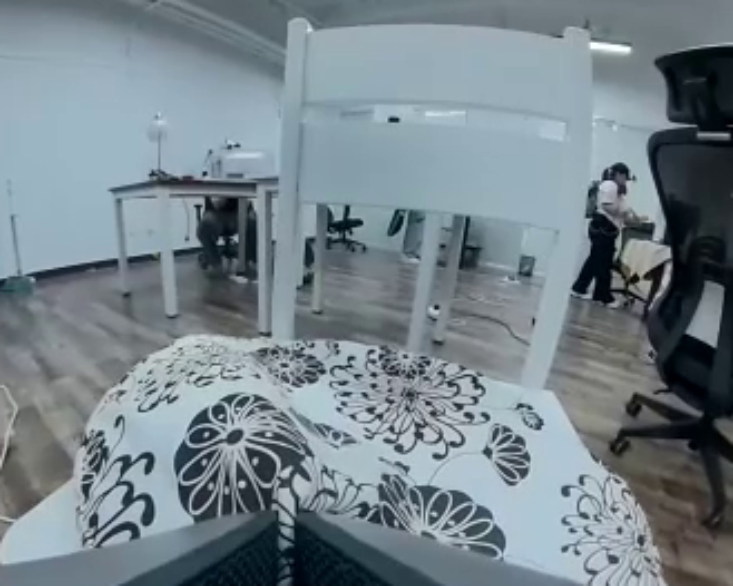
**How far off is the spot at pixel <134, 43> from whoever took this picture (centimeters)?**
266.8 centimeters

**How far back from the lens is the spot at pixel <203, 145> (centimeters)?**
373.9 centimeters

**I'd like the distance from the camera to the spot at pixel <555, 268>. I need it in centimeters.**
36.9 centimeters

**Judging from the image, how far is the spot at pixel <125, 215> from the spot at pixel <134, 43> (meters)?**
1.919 meters

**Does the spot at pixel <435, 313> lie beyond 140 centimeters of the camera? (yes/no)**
yes

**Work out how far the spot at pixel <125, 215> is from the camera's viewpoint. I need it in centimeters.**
303.2 centimeters

